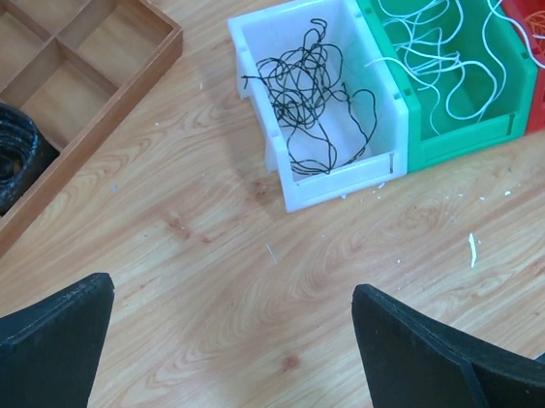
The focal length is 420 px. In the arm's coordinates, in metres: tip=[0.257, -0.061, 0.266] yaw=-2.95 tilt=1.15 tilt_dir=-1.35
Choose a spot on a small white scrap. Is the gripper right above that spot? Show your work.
Small white scrap: at (471, 241)
Spot straight below the gripper: (250, 330)
Gap right in the image ≈ 0.217 m
Gap up in the image ≈ 0.087 m
Image right, in the arm's axes = (cos(yaw), sin(yaw)) = (cos(-2.95), sin(-2.95)) = (-0.982, -0.190)
Image up, in the arm's axes = (-sin(yaw), cos(yaw)) = (0.190, -0.982)
Move = gap right × image right + gap up × image up = 0.217 × (-0.982, -0.190) + 0.087 × (0.190, -0.982) = (-0.197, -0.127) m
New position = tip + move = (0.257, -0.061) + (-0.197, -0.127) = (0.060, -0.188) m
Distance to move = √((-0.197)² + (-0.127)²) = 0.234 m
Lined up (within 0.02 m)? 0.234 ≥ 0.02, so no
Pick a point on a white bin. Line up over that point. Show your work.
White bin: at (269, 29)
Spot straight below the gripper: (250, 330)
Gap right in the image ≈ 0.019 m
Gap up in the image ≈ 0.273 m
Image right, in the arm's axes = (cos(yaw), sin(yaw)) = (cos(-2.95), sin(-2.95)) = (-0.982, -0.190)
Image up, in the arm's axes = (-sin(yaw), cos(yaw)) = (0.190, -0.982)
Move = gap right × image right + gap up × image up = 0.019 × (-0.982, -0.190) + 0.273 × (0.190, -0.982) = (0.033, -0.272) m
New position = tip + move = (0.257, -0.061) + (0.033, -0.272) = (0.290, -0.333) m
Distance to move = √(0.033² + (-0.272)²) = 0.274 m
Lined up already (within 0.02 m)? 0.274 ≥ 0.02, so no
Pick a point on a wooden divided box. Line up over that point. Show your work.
Wooden divided box: at (67, 58)
Spot straight below the gripper: (250, 330)
Gap right in the image ≈ -0.193 m
Gap up in the image ≈ 0.275 m
Image right, in the arm's axes = (cos(yaw), sin(yaw)) = (cos(-2.95), sin(-2.95)) = (-0.982, -0.190)
Image up, in the arm's axes = (-sin(yaw), cos(yaw)) = (0.190, -0.982)
Move = gap right × image right + gap up × image up = -0.193 × (-0.982, -0.190) + 0.275 × (0.190, -0.982) = (0.242, -0.233) m
New position = tip + move = (0.257, -0.061) + (0.242, -0.233) = (0.499, -0.294) m
Distance to move = √(0.242² + (-0.233)²) = 0.336 m
Lined up already (within 0.02 m)? 0.336 ≥ 0.02, so no
